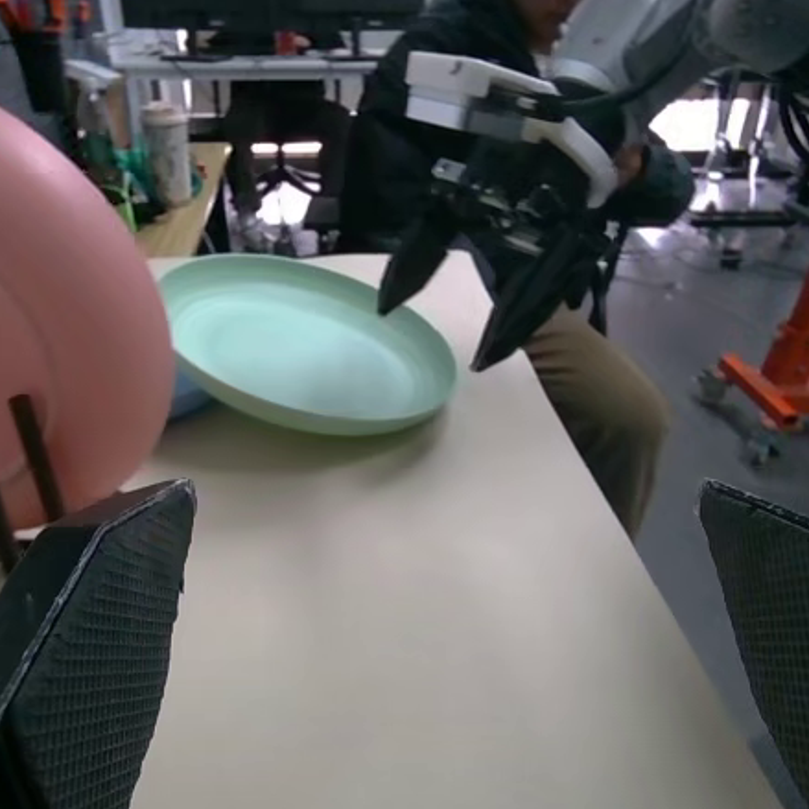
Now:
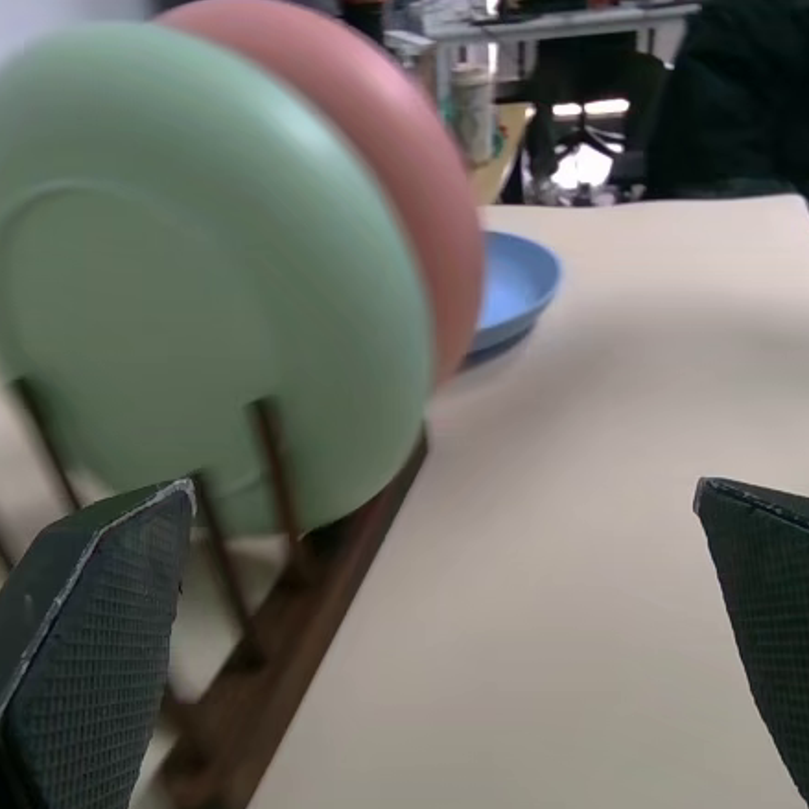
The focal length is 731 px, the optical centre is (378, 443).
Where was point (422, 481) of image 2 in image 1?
hidden
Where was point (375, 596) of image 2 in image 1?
hidden
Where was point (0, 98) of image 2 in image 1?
out of view
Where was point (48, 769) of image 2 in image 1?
on the gripper
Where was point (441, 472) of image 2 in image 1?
hidden
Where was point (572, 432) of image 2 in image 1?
[277, 495]
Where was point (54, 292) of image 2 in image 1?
out of view
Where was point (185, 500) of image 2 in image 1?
on the gripper
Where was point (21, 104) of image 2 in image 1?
out of view
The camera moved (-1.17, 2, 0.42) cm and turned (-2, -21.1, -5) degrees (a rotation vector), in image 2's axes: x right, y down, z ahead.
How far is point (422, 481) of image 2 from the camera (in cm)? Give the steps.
Match in image 1: hidden, so can't triangulate
Estimated depth ~ 33.6 cm
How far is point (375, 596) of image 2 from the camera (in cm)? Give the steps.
Match in image 1: hidden, so can't triangulate
Estimated depth ~ 28.0 cm
